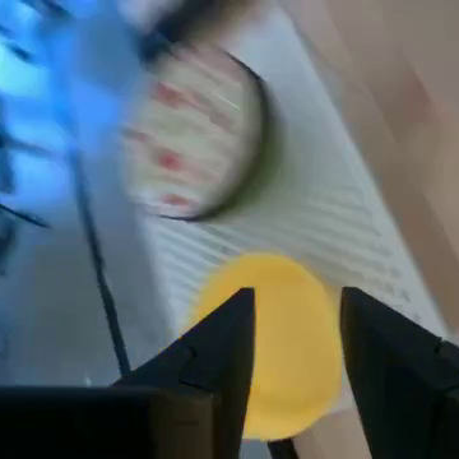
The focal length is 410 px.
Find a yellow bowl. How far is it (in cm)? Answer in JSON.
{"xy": [298, 351], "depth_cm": 26.7}
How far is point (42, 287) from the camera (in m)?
2.054
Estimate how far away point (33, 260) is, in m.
2.116
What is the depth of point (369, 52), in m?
0.442
